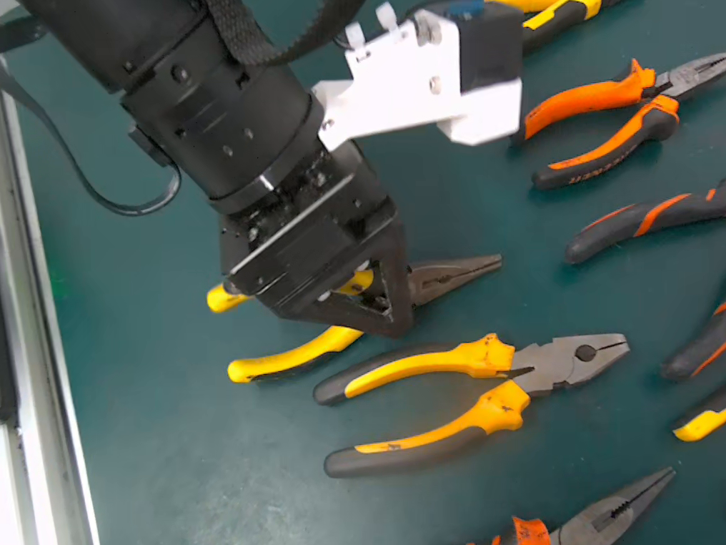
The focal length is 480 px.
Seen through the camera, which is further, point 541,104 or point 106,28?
point 541,104

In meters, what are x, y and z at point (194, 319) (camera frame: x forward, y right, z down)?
(0.307, -0.105, 0.029)

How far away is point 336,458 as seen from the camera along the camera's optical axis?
0.248m

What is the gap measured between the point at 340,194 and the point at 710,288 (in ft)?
0.739

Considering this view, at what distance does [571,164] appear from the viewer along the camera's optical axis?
0.302 meters

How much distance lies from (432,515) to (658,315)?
0.164 metres

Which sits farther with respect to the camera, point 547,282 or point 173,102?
point 547,282

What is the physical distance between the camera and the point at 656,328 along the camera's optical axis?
262 millimetres

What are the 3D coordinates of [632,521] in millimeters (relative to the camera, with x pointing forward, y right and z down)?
(218, 132, 113)

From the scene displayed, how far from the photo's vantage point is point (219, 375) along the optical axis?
0.286 metres

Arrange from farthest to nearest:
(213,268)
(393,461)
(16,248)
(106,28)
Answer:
(16,248)
(213,268)
(393,461)
(106,28)

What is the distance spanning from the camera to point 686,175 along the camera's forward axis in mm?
305

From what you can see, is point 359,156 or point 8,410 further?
point 8,410

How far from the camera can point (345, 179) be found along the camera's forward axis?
0.189m

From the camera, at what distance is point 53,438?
282mm

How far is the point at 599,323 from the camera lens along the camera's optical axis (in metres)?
0.268

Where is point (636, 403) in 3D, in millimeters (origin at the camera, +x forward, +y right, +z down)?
(245, 146, 65)

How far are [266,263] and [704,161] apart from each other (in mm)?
287

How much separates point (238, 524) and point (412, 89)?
0.701ft

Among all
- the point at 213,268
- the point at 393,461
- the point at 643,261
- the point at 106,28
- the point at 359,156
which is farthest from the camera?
the point at 213,268

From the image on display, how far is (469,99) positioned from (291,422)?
7.03 inches

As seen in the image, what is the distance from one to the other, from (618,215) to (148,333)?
29.3 cm

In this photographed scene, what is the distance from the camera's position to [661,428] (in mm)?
238
